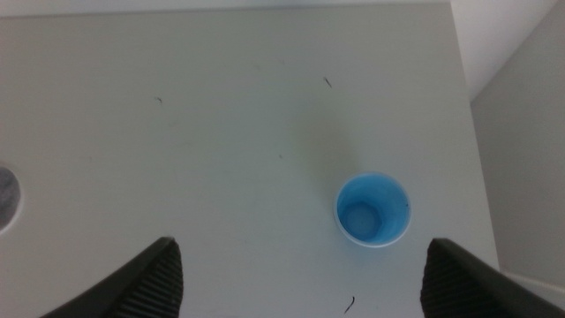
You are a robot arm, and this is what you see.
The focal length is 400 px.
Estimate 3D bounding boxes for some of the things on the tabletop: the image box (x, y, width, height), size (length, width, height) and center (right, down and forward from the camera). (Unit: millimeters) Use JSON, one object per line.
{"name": "blue plastic cup", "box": [335, 173, 76, 74], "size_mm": [67, 59, 67], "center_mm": [88, 55, 406]}

